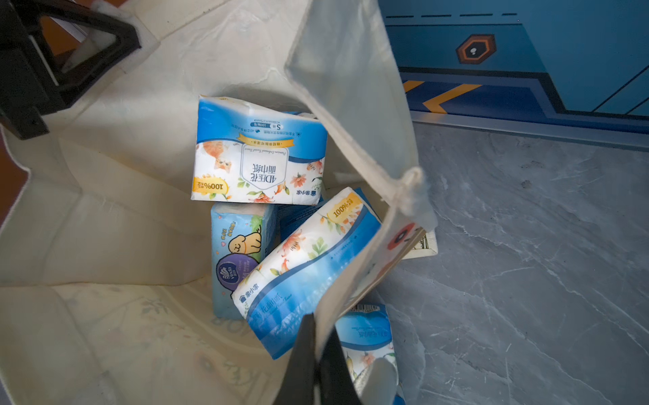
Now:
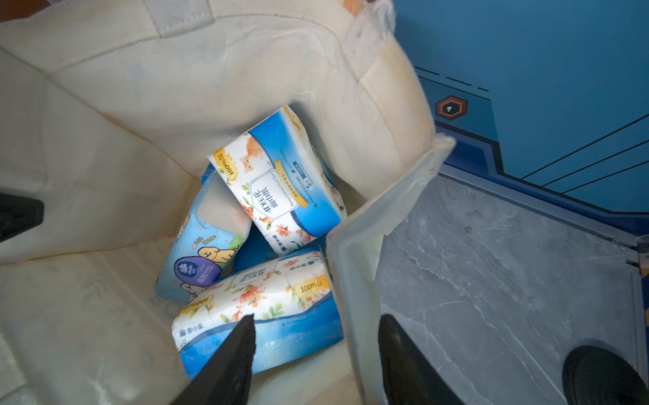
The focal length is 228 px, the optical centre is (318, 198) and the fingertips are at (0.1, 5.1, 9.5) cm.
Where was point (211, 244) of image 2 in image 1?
[235, 233]
